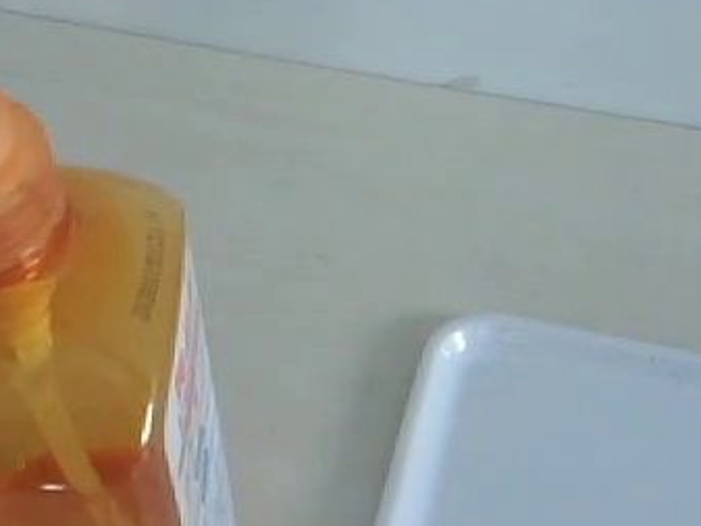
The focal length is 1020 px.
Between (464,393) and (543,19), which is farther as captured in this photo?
(543,19)

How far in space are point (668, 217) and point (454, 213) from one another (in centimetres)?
11.1

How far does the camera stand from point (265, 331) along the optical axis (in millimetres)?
476

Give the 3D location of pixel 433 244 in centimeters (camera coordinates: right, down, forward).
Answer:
(4.2, -1.0, 51.8)

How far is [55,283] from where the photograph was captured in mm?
206

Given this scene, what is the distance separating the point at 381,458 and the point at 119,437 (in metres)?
0.235

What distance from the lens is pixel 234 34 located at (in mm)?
616

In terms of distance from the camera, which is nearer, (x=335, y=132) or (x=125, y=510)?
(x=125, y=510)

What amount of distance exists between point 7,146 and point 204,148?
38.4 centimetres

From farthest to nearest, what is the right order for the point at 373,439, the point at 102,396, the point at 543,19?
the point at 543,19
the point at 373,439
the point at 102,396

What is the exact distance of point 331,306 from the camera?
19.18 inches

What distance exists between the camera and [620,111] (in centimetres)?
58.0

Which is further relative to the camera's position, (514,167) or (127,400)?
(514,167)

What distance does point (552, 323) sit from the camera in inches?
18.81

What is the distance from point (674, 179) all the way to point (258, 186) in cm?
22.4

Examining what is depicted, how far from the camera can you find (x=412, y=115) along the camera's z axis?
0.593 metres

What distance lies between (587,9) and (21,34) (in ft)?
1.143

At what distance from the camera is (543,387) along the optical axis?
45.1cm

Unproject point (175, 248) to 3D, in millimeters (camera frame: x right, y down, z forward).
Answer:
(-38, -3, 226)

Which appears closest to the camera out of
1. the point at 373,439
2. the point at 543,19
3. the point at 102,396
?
the point at 102,396

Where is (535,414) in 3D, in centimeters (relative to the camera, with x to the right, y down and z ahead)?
(8.0, 6.5, 44.0)

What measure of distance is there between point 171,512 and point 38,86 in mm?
439

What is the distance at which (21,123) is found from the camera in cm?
19.4
